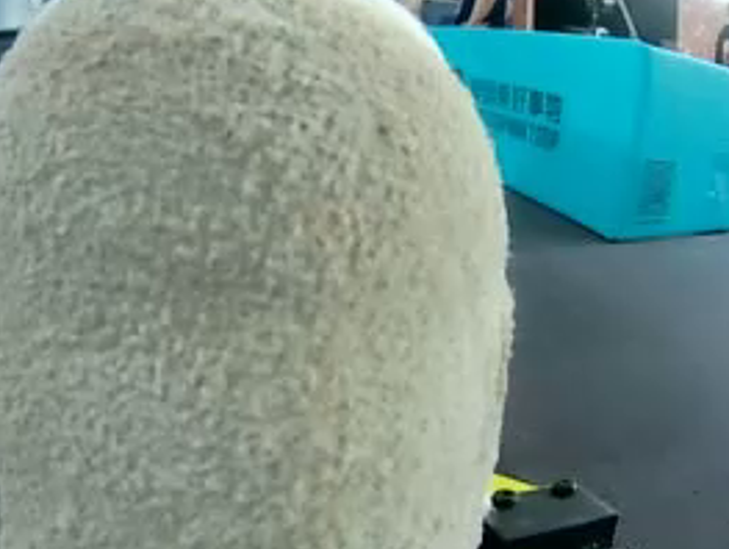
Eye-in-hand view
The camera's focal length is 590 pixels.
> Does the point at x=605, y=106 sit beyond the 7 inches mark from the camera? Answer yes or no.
Yes.
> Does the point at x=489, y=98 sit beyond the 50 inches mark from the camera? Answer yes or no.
No.
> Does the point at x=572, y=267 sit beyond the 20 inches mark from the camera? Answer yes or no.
No.
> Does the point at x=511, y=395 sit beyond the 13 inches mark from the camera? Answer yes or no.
No.
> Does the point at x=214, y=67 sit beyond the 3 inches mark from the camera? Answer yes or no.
No.
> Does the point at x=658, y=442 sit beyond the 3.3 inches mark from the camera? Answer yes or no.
Yes.
